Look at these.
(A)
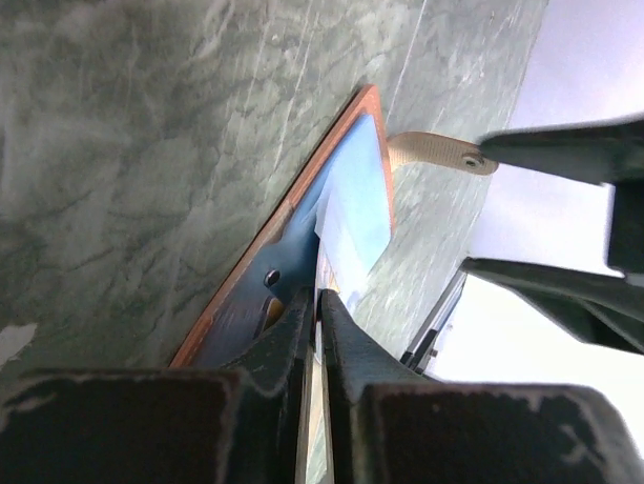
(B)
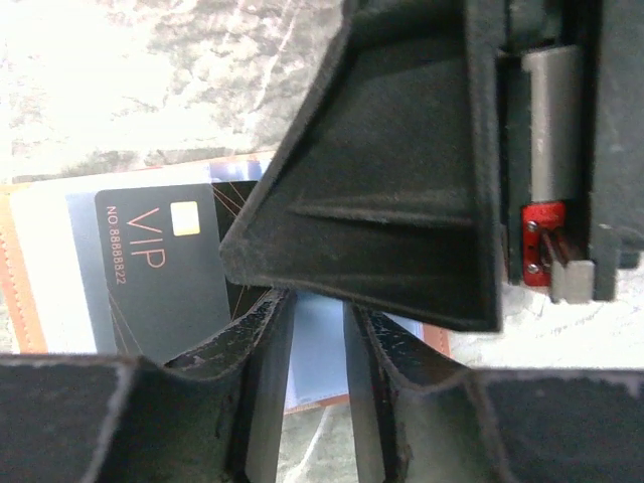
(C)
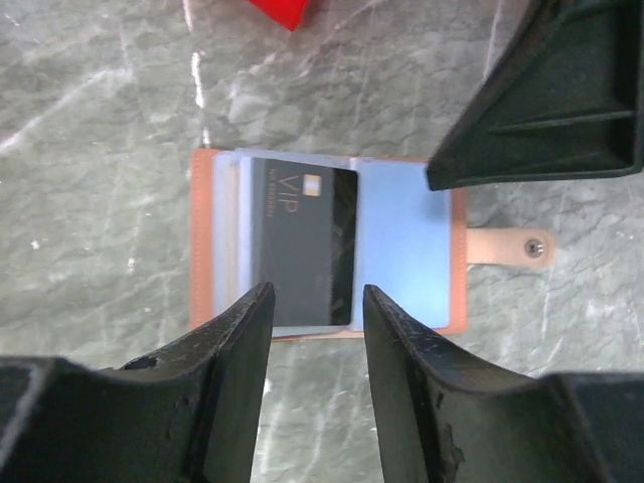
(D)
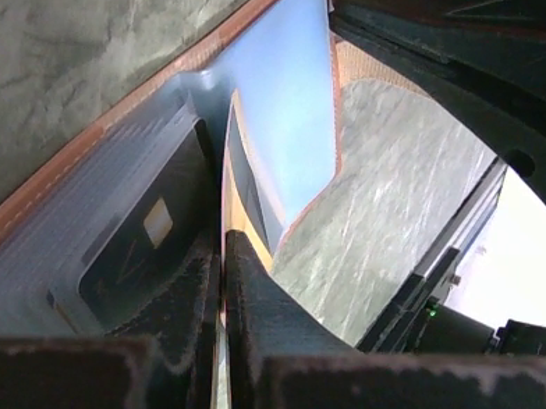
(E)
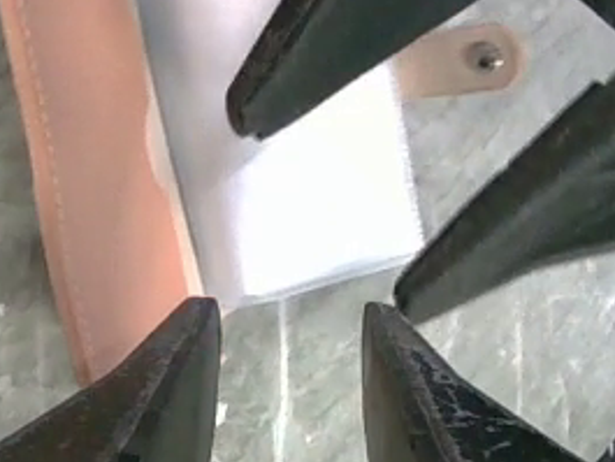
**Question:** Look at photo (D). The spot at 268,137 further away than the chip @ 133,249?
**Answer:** yes

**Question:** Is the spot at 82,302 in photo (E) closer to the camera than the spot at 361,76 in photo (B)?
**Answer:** no

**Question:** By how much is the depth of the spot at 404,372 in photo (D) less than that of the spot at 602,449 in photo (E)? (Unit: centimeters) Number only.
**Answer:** 37.4

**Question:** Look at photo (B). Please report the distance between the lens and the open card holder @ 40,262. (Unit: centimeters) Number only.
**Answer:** 14.1

